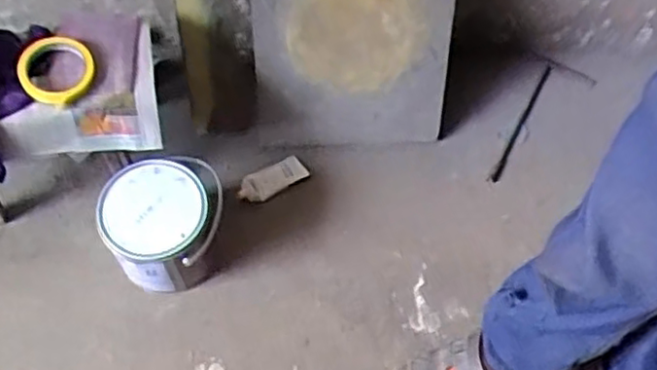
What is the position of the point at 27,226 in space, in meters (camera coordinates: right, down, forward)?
(-0.489, 0.067, 1.124)

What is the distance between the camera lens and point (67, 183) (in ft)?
3.784

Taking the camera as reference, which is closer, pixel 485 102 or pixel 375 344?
pixel 375 344

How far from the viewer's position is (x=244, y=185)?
1.139m

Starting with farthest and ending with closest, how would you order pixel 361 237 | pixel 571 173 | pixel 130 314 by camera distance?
pixel 571 173 > pixel 361 237 > pixel 130 314

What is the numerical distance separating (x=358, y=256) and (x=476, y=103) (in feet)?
1.173

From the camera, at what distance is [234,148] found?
1.158 meters

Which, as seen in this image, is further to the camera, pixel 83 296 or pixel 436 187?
pixel 436 187

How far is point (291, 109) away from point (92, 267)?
1.305 ft

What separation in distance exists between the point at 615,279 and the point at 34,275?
0.850 m

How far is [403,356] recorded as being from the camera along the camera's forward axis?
103.9cm

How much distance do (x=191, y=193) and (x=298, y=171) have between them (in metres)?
0.230

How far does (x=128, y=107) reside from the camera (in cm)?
94.1

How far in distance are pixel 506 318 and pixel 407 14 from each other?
18.51 inches

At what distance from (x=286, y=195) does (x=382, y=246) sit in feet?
0.609

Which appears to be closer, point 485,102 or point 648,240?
point 648,240

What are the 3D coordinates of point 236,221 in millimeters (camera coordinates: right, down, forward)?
(-158, 63, 1187)

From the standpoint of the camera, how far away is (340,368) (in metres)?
1.034

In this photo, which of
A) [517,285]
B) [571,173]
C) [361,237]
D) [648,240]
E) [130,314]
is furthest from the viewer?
[571,173]

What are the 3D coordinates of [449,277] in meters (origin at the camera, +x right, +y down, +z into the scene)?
(0.196, 0.149, 1.120)

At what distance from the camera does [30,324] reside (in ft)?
3.447

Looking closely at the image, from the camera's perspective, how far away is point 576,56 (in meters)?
1.320

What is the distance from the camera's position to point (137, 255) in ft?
3.082
